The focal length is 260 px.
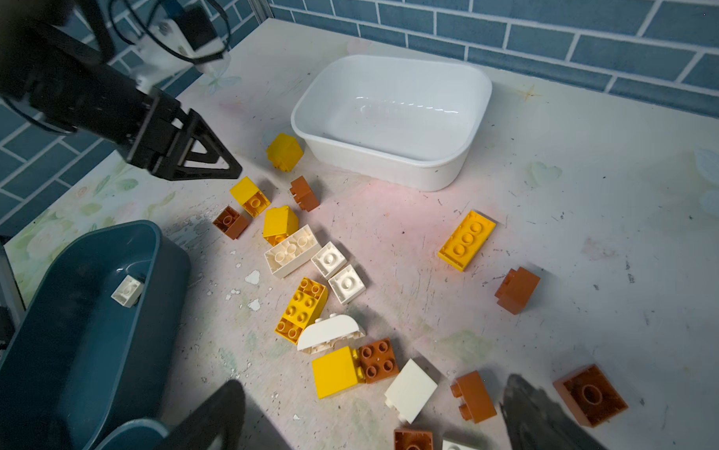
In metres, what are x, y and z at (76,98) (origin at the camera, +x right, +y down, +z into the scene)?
(-0.206, -0.086, 0.207)

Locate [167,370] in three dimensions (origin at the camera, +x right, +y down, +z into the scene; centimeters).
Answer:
(-22.1, 15.8, 30.8)

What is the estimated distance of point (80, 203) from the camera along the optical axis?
1.685ft

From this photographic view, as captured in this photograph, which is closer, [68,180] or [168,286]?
[168,286]

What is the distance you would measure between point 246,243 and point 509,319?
33.6 cm

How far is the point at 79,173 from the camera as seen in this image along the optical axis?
0.60 m

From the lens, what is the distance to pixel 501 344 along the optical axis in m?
0.25

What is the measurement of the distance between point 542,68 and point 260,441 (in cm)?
59.2

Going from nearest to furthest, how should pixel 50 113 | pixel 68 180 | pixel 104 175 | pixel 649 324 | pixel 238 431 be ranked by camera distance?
pixel 238 431, pixel 50 113, pixel 649 324, pixel 104 175, pixel 68 180

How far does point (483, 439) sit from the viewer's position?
0.709 feet

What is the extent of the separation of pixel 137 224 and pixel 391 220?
32.3 cm

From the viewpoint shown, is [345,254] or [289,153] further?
[289,153]

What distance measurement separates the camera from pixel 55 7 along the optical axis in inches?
7.15

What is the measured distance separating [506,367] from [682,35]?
40.4 cm

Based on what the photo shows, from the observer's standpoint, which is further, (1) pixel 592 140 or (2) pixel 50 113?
(1) pixel 592 140

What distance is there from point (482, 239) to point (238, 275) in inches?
12.05

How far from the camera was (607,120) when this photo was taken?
0.34m

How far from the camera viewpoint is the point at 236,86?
585mm

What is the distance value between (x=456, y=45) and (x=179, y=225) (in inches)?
21.31

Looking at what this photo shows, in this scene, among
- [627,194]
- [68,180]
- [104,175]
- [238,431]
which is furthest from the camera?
[68,180]

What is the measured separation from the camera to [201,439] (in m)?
0.07

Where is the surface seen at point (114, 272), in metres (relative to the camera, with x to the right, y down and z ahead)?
(-0.355, 0.066, 0.396)

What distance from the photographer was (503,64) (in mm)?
446
